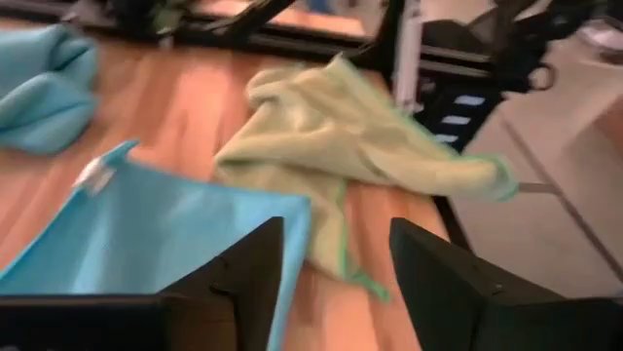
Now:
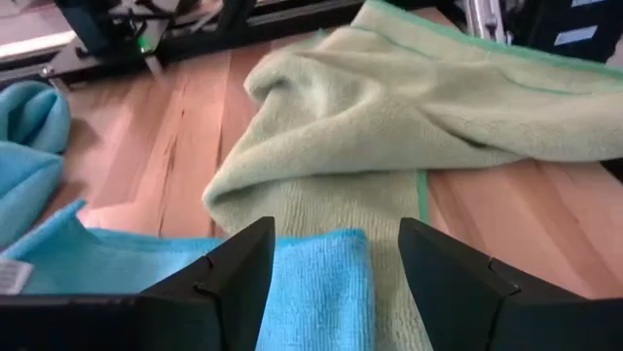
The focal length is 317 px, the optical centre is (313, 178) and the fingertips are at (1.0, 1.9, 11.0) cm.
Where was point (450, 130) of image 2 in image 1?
[366, 159]
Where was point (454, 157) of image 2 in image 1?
[364, 175]
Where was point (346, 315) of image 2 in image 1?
[293, 239]
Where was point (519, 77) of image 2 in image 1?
[410, 140]
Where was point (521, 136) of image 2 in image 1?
[401, 173]
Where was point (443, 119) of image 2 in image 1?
[364, 152]
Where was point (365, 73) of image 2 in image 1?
[327, 111]
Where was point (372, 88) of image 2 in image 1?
[329, 122]
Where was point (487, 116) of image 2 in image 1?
[387, 157]
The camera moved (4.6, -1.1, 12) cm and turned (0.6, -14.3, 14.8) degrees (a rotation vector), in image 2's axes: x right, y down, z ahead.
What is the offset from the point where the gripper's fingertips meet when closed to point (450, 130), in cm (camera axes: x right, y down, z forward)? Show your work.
Match in image 1: (366, 159)
Lens distortion: small
With the camera's turn undone = (366, 159) rotated by (-0.6, 14.3, -14.8) degrees = (445, 136)
Shift in y = 136 − 130 = 6 px, too small to triangulate
Depth by eye ≈ 18.3 cm
Right of the camera = (x − centre x) × depth ÷ focal length = (450 − 313) × 18.3 ÷ 317 = 7.9 cm
Down from the camera = (y − centre y) × depth ÷ focal length = (130 − 178) × 18.3 ÷ 317 = -2.8 cm
Offset = (right, down, depth) − fingertips = (7.9, -2.8, 18.3) − (1.0, 1.9, 11.0) = (6.9, -4.7, 7.3) cm
If I closed now, would that point be between the fingertips? no
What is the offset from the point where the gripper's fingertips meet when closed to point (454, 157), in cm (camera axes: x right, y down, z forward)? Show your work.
Match in image 1: (364, 175)
Lens distortion: small
With the camera's turn undone = (364, 175) rotated by (-0.6, 14.3, -14.8) degrees = (447, 154)
Shift in x = 447 − 454 = -7 px, too small to triangulate
Depth by eye ≈ 17.5 cm
Right of the camera = (x − centre x) × depth ÷ focal length = (454 − 313) × 17.5 ÷ 317 = 7.8 cm
Down from the camera = (y − centre y) × depth ÷ focal length = (157 − 178) × 17.5 ÷ 317 = -1.2 cm
Offset = (right, down, depth) − fingertips = (7.8, -1.2, 17.5) − (1.0, 1.9, 11.0) = (6.8, -3.1, 6.5) cm
If I closed now, would that point be between the fingertips? no
